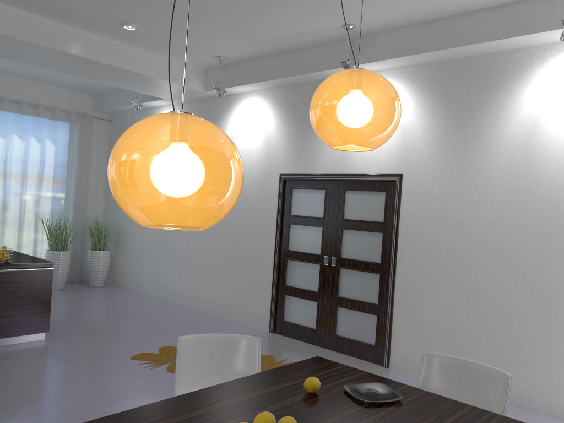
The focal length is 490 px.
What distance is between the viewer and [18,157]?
322 inches

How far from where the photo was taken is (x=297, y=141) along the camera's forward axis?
6.16 metres

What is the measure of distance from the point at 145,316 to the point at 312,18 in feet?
14.6

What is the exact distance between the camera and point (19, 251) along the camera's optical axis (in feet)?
27.2

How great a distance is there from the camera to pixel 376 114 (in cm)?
177

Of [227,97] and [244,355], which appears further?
[227,97]

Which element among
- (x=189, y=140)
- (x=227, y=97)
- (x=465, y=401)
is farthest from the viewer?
(x=227, y=97)

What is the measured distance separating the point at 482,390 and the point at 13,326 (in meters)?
4.55

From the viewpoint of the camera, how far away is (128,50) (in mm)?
6056

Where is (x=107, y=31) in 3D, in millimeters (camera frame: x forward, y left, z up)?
(5587, 1994, 2063)

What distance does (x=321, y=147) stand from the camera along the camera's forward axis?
19.3 feet

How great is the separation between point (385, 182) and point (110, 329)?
372 cm

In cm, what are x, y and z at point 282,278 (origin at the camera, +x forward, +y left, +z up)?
(625, -1, -86)

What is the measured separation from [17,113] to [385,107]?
26.5 feet

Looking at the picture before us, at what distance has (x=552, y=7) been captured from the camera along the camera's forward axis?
13.1 feet

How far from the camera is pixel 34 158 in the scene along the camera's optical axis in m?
8.36

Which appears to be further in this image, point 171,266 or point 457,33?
point 171,266

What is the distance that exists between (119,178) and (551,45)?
4.32m

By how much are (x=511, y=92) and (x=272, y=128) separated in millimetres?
3001

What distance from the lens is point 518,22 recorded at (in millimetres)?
4153

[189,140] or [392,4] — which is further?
[392,4]

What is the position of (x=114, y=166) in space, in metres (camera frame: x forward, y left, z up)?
(1.20, 0.41, 0.11)

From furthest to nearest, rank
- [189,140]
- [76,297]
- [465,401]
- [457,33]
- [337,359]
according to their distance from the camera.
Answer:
[76,297], [337,359], [457,33], [465,401], [189,140]
